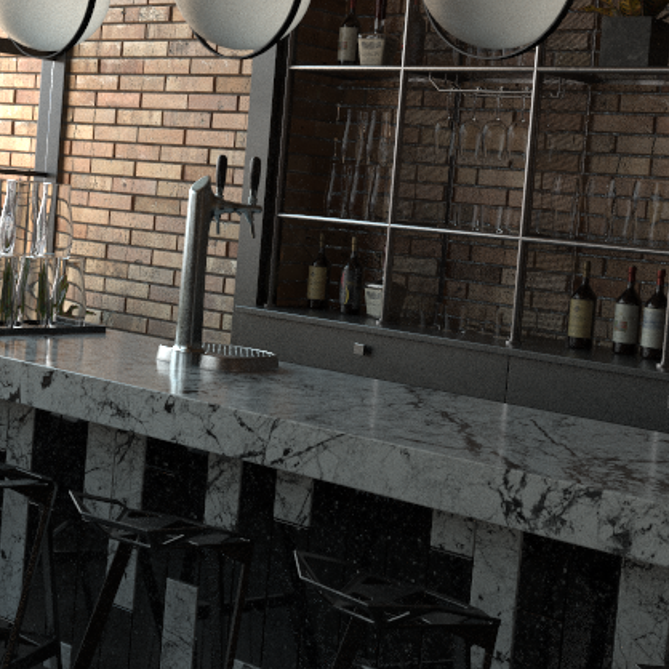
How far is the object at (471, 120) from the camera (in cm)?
501.1
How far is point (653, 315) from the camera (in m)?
4.601
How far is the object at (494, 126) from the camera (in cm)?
494.8
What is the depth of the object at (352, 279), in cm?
543.5
